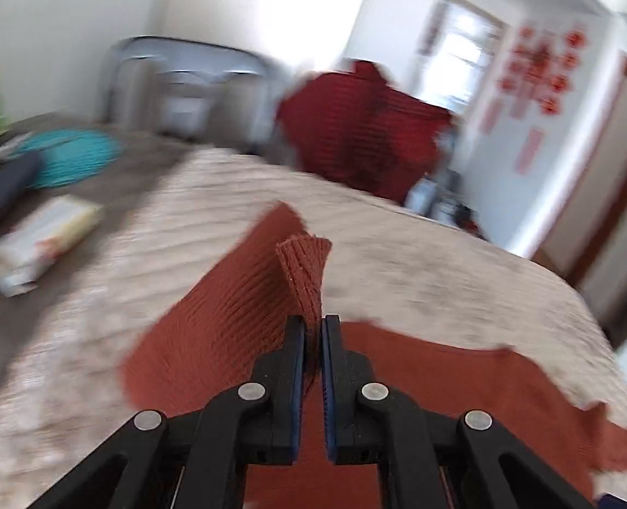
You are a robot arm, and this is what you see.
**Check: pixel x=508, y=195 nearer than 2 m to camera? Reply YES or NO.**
NO

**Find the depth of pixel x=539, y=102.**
2.20 m

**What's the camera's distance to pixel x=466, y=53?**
2.99 m

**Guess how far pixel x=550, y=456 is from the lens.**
0.23 m

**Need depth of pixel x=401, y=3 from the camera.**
1.47 m

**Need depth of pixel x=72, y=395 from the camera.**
0.18 m

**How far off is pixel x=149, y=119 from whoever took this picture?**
0.71 m

